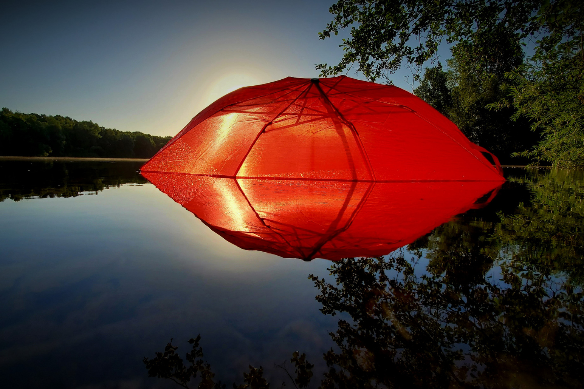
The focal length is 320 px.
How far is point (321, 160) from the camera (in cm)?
94.2
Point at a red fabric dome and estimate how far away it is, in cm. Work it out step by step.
Position in the image: (324, 137)
Opposite edges: (158, 152), (495, 157)
Size in the image = sqrt((495 - 158)**2 + (157 - 152)**2) = 337 px
True size ~ 94.0 cm
Depth = focal length * true size / size in the image = 320 * 94.0 / 337 = 89.3 cm
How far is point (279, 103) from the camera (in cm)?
89.0
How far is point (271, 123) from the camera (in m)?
0.89
